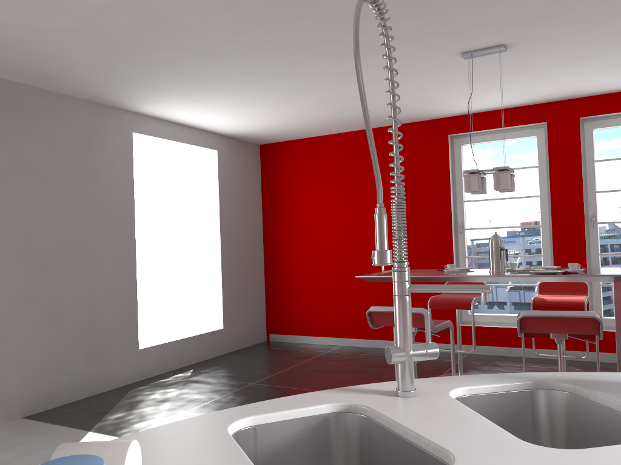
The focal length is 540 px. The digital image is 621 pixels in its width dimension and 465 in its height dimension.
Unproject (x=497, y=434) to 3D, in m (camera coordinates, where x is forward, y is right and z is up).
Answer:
(0.98, 0.34, -0.37)

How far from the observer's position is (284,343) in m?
6.84

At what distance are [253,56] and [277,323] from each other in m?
4.00

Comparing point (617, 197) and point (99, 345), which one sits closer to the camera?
point (99, 345)

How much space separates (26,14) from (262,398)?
10.4 ft

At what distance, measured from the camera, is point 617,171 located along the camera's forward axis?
5.27 metres

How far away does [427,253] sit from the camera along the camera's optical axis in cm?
605

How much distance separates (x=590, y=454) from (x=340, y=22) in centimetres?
294

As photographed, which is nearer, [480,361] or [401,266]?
[401,266]

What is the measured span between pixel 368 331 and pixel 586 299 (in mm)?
2730

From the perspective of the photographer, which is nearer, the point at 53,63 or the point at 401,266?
the point at 401,266

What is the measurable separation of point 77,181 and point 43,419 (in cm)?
195

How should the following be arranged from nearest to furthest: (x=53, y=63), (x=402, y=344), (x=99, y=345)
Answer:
(x=402, y=344)
(x=53, y=63)
(x=99, y=345)

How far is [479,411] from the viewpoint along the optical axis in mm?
1311

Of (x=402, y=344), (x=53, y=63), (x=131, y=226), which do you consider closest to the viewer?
(x=402, y=344)

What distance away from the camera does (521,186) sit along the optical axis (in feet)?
18.7

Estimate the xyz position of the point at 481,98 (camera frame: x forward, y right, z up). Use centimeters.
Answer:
(521, 165, 130)

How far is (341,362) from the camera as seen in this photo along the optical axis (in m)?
5.63

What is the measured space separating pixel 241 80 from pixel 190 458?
12.5 ft

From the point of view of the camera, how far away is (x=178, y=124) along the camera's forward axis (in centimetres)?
579

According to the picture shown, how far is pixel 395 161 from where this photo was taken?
127 cm

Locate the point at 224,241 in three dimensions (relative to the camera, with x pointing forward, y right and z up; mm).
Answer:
(6398, -1021, -112)

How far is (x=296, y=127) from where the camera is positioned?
6186 millimetres
